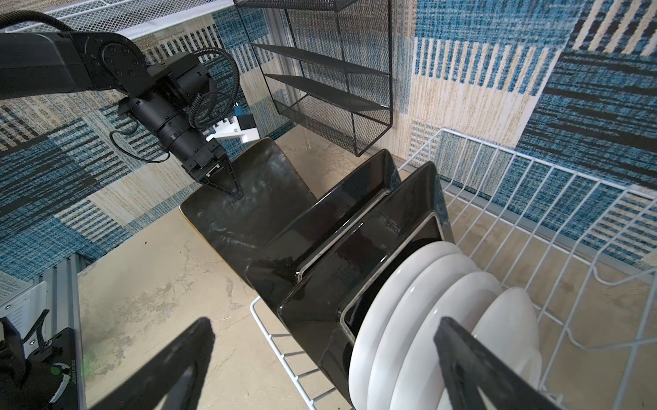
(1) Please tell me the depth of the plate at (388, 296) as seen from the camera. I need it in centimetres. Roughly is fine. Spell it out.
Solution: twenty-one centimetres
(2) Is the plate at (388, 296) positioned to the left or right of the gripper in this frame?
Solution: right
